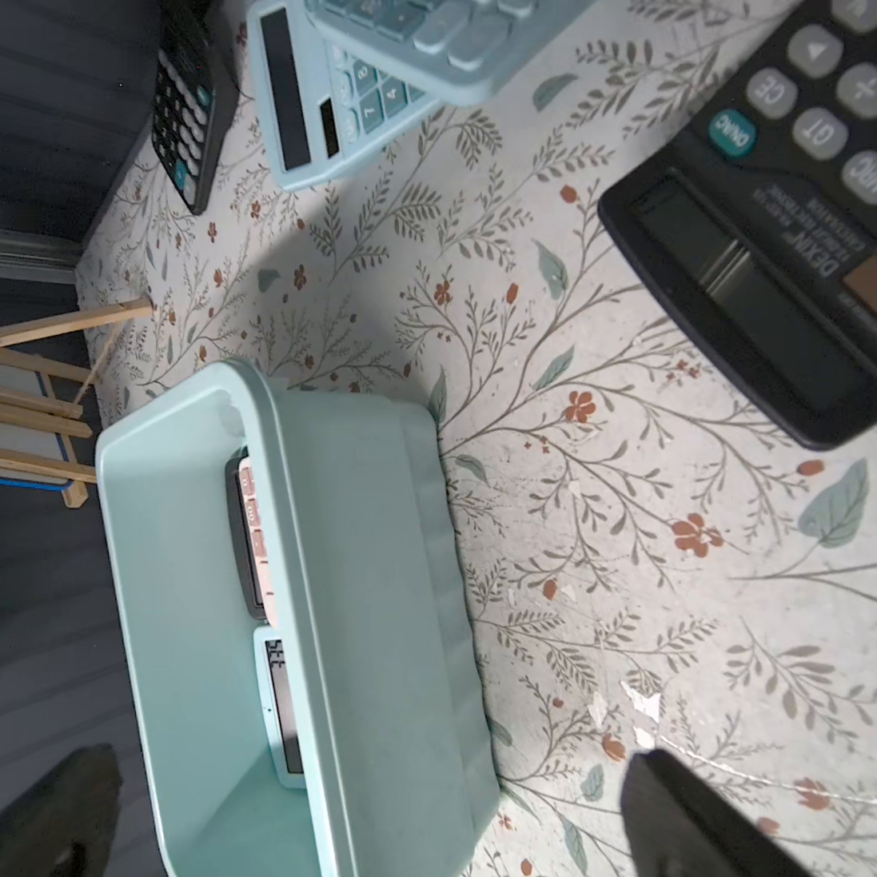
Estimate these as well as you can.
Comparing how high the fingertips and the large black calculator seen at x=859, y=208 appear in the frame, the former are lower.
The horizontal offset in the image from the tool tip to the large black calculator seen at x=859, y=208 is 157 mm to the right.
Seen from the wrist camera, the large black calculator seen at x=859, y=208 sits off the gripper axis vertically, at 81 mm up.
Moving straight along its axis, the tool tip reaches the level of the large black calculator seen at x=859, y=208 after 132 mm.
